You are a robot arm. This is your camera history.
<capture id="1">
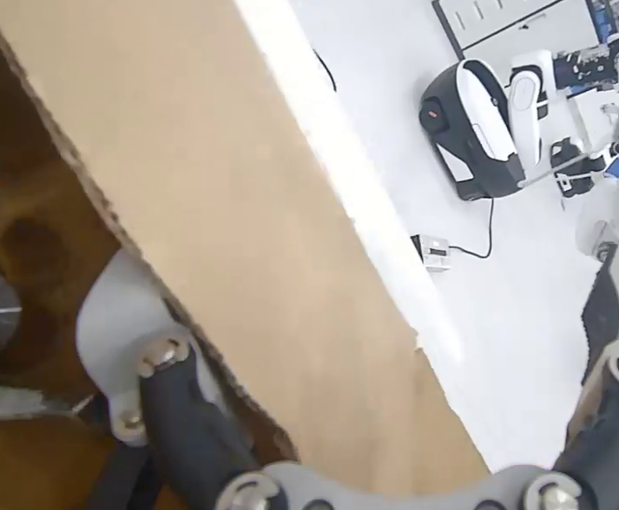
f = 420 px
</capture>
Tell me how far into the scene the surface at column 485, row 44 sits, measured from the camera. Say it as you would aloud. eight feet
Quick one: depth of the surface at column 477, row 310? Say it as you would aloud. six feet
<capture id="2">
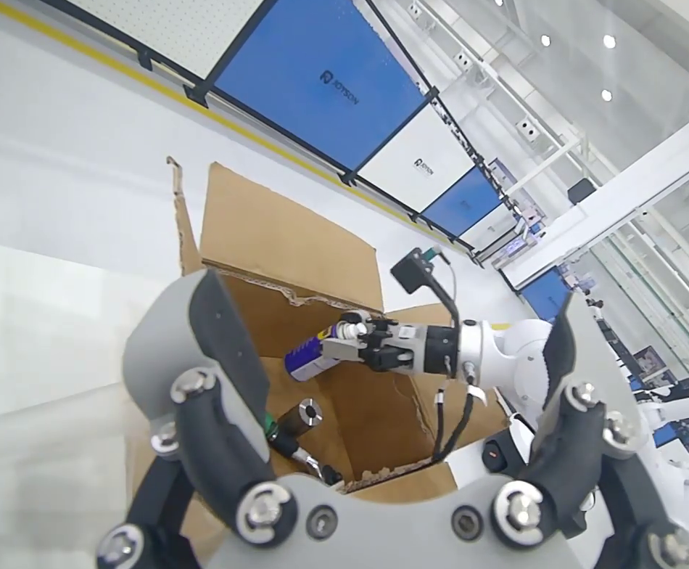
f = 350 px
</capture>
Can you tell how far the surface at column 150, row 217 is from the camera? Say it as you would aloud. five feet
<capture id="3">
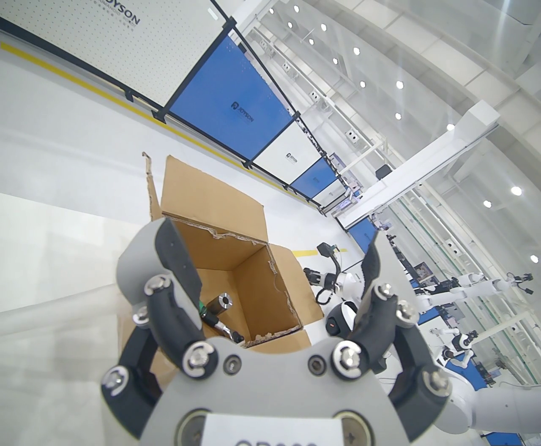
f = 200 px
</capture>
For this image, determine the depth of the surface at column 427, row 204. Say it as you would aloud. twenty-one feet
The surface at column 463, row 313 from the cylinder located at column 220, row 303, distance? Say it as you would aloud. twenty-six feet
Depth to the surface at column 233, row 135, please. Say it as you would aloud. nine feet
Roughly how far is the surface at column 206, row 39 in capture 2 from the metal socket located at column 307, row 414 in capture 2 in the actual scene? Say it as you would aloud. seven feet
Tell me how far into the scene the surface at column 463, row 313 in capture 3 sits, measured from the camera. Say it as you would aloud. eighteen feet
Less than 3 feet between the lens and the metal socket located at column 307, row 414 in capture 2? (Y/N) Y
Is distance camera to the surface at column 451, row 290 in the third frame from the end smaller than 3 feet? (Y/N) N
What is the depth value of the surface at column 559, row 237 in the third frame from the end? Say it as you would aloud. eleven feet
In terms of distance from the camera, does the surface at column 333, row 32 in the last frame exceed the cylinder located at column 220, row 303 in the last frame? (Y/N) Y
